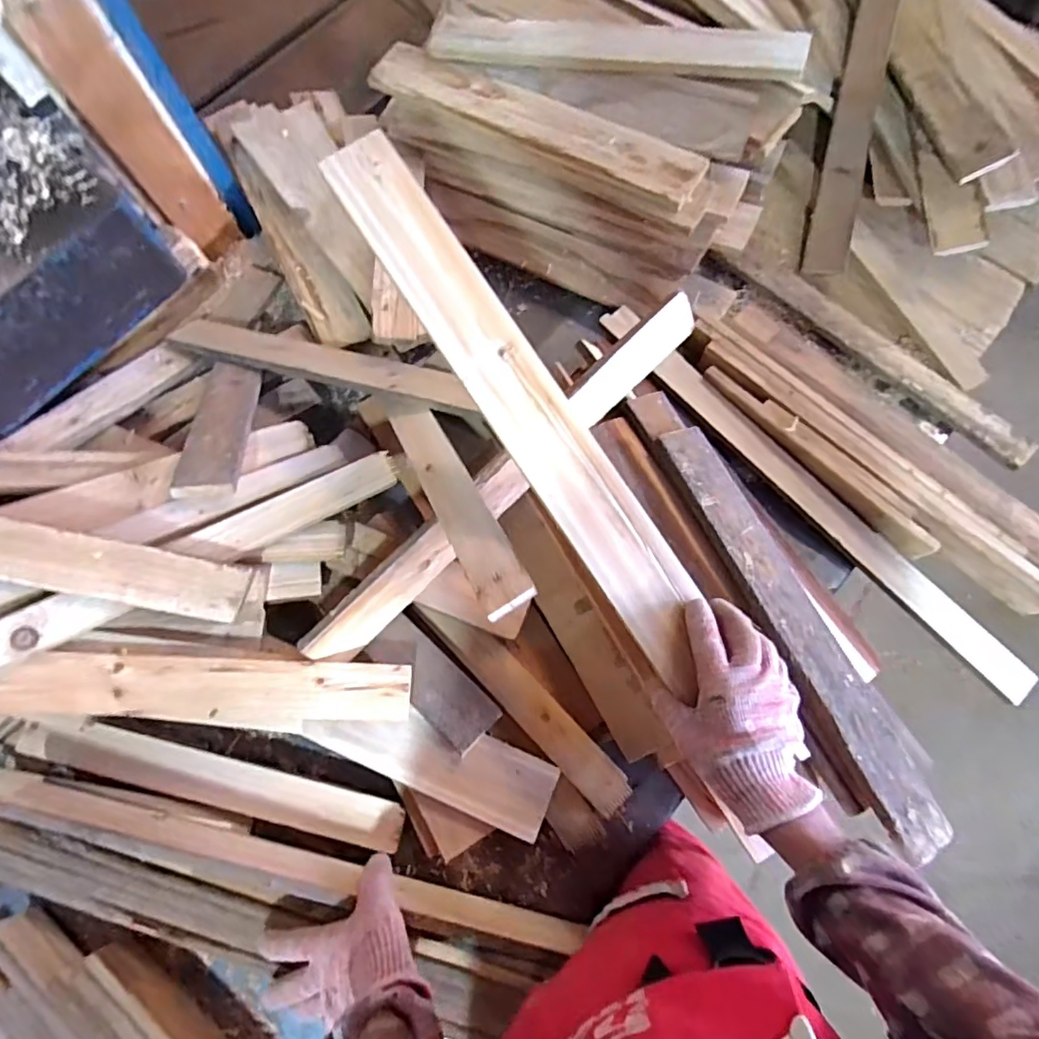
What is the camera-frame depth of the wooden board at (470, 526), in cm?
59.6
